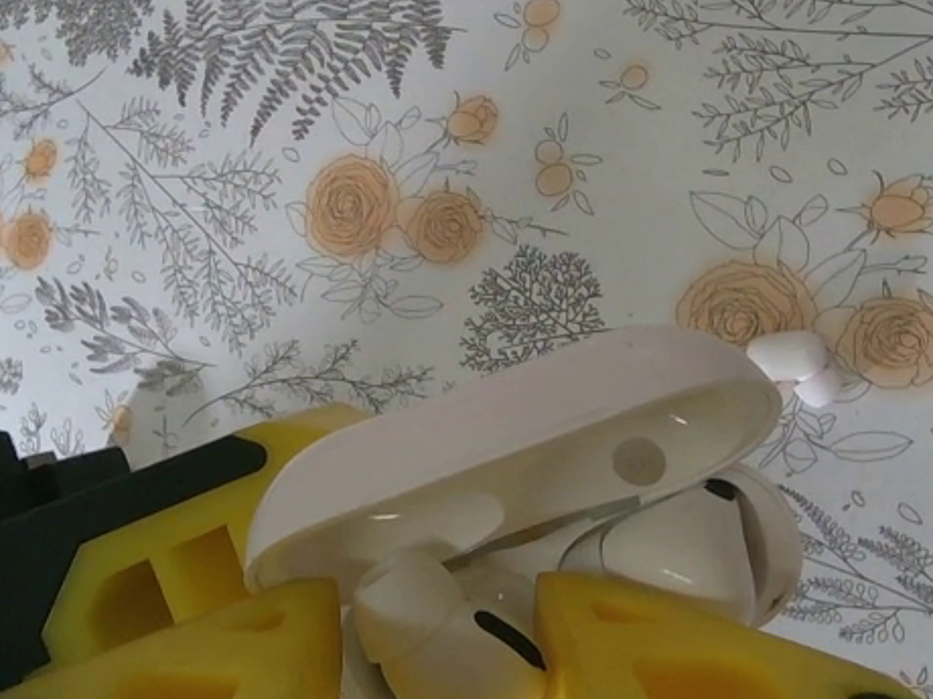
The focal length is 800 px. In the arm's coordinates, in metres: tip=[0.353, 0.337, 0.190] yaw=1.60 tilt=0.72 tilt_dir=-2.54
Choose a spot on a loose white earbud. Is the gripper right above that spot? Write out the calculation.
Loose white earbud: at (794, 359)
Spot straight below the gripper: (437, 614)
Error right in the picture ≈ 0.040 m
Error up in the picture ≈ 0.040 m
Picture right, in the arm's axes = (cos(yaw), sin(yaw)) = (cos(1.60), sin(1.60)) = (-0.029, 1.000)
Picture up, in the arm's axes = (-sin(yaw), cos(yaw)) = (-1.000, -0.029)
Move = error right * picture right + error up * picture up = 0.040 * (-0.029, 1.000) + 0.040 * (-1.000, -0.029) = (-0.041, 0.039) m
Target = tip + move = (0.353, 0.337) + (-0.041, 0.039) = (0.312, 0.376) m
Distance to move = sqrt((-0.041)^2 + 0.039^2) = 0.057 m
Lined up (within 0.02 m)? 0.057 >= 0.02, so no
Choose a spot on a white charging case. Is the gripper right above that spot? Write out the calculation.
White charging case: at (534, 416)
Spot straight below the gripper: (437, 614)
Error right in the picture ≈ 0.017 m
Error up in the picture ≈ 0.023 m
Picture right, in the arm's axes = (cos(yaw), sin(yaw)) = (cos(1.60), sin(1.60)) = (-0.029, 1.000)
Picture up, in the arm's axes = (-sin(yaw), cos(yaw)) = (-1.000, -0.029)
Move = error right * picture right + error up * picture up = 0.017 * (-0.029, 1.000) + 0.023 * (-1.000, -0.029) = (-0.023, 0.016) m
Target = tip + move = (0.353, 0.337) + (-0.023, 0.016) = (0.330, 0.353) m
Distance to move = sqrt((-0.023)^2 + 0.016^2) = 0.028 m
Lined up (within 0.02 m)? 0.028 >= 0.02, so no
